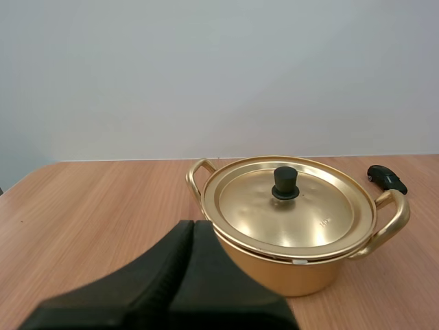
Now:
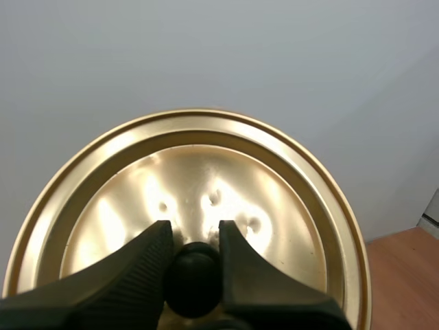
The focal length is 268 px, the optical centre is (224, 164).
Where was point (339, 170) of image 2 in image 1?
out of view
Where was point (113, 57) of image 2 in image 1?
out of view
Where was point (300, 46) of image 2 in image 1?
out of view
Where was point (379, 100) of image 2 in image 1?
out of view
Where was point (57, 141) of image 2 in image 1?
out of view
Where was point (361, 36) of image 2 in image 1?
out of view
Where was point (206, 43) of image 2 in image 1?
out of view
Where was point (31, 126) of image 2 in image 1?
out of view
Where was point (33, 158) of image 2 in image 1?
out of view
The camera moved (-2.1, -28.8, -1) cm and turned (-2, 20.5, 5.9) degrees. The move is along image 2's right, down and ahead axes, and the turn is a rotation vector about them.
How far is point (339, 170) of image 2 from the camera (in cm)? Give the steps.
Match in image 1: out of view, so can't triangulate
Depth by eye ~ 48.8 cm
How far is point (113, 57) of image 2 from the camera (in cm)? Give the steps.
Match in image 1: out of view, so can't triangulate
Depth by eye ~ 26.7 cm
